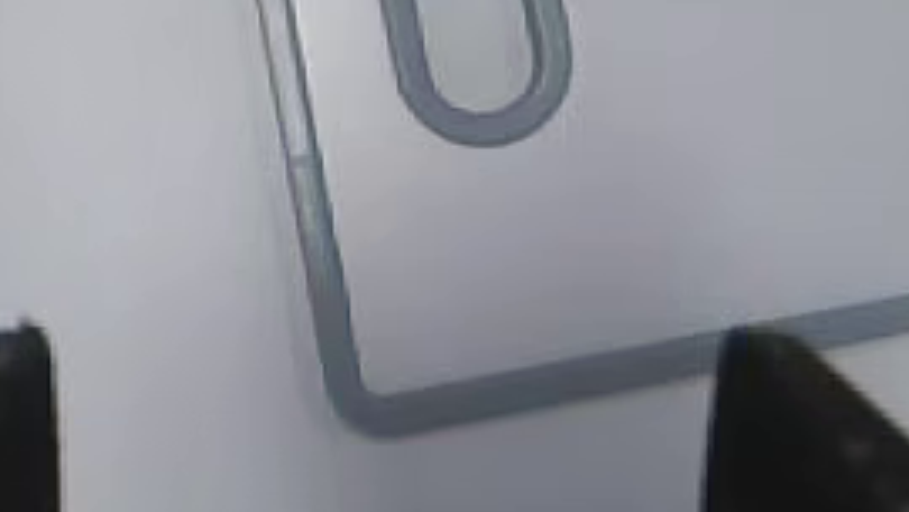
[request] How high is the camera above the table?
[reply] 14.7 inches
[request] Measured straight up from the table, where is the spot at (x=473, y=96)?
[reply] 0.0 inches
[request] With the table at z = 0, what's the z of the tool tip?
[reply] 9.9 inches
